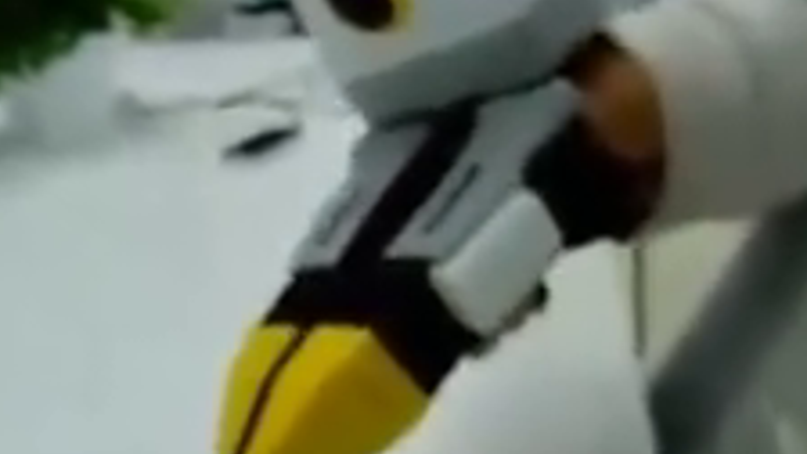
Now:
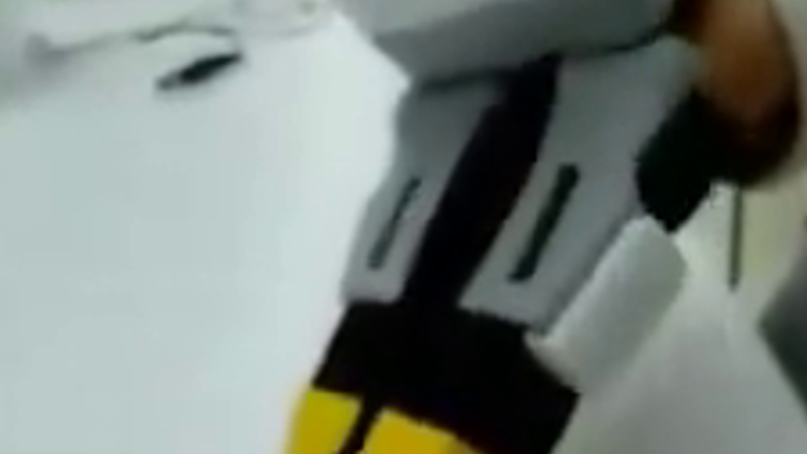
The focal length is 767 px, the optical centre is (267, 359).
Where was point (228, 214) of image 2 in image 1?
[258, 267]
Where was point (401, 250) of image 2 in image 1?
moved
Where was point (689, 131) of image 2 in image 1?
moved
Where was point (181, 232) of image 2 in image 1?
[219, 278]
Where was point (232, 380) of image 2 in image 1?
hidden
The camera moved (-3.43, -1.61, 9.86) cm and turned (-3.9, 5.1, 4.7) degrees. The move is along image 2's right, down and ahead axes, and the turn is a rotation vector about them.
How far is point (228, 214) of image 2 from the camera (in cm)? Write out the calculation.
Same point in image 1: (258, 267)
Lens distortion: small
With the camera's turn undone = (258, 267) rotated by (3.9, -5.1, -4.7) degrees = (179, 217)
Disparity in x = 179 − 228 = -49 px
Pixels from centre = 179 − 267 = -88 px
Depth = (focal length × move right − pixels from centre × move ahead) / disparity = (767 × (-3.43) − (-88) × 9.86) / (-49) = (-2630.81 − (-867.68)) / (-49) = -1763.13 / (-49) = 36.0 cm
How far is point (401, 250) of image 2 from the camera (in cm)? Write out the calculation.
Same point in image 1: it moved, so can't triangulate
Estimated depth ≈ 16.7 cm
